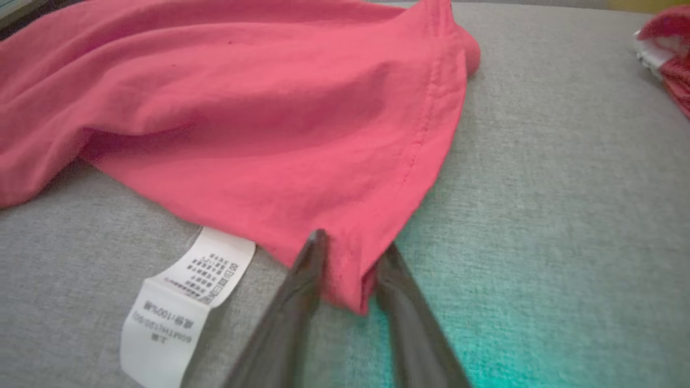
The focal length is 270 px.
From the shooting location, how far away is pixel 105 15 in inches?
5.91

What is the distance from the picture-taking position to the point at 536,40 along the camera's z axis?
171mm

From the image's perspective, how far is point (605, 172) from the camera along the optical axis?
0.358 ft

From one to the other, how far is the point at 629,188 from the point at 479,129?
2.56 inches

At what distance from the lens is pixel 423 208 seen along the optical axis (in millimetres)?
105

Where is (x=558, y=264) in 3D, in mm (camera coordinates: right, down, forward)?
(75, 17, 91)

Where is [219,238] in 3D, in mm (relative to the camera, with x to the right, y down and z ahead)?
(-50, 9, 104)

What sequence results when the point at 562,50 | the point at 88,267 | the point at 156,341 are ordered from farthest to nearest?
the point at 562,50
the point at 88,267
the point at 156,341

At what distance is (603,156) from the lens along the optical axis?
113 millimetres

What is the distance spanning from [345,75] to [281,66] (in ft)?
0.109

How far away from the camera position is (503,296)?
0.087m

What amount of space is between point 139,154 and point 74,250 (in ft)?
0.163

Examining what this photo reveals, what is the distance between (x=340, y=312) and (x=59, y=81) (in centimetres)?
18.1

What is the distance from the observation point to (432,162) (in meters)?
0.104

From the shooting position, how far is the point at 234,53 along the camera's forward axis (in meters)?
0.129

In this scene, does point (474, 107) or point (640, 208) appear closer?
point (640, 208)

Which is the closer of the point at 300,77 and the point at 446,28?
the point at 300,77

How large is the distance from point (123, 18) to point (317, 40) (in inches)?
4.54

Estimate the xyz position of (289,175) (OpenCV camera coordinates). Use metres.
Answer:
(-0.023, -0.016, 0.110)

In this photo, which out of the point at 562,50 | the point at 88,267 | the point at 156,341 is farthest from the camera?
the point at 562,50

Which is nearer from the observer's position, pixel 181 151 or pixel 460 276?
pixel 460 276

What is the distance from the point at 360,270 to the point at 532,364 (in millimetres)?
59

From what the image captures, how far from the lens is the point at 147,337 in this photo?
0.083 meters
